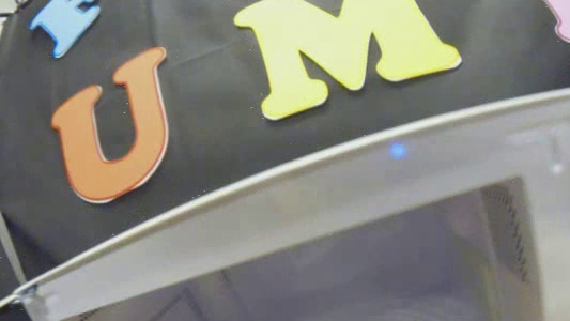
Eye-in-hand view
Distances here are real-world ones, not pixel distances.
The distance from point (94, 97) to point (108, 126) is one hundred three millimetres.
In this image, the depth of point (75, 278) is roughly one hundred thirty-eight millimetres.
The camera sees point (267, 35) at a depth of six hundred twenty-one millimetres.
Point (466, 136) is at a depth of one hundred three millimetres.
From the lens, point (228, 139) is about six hundred two millimetres away.
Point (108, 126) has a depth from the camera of six hundred sixty-seven millimetres.
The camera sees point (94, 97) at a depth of six hundred eighty-six millimetres.
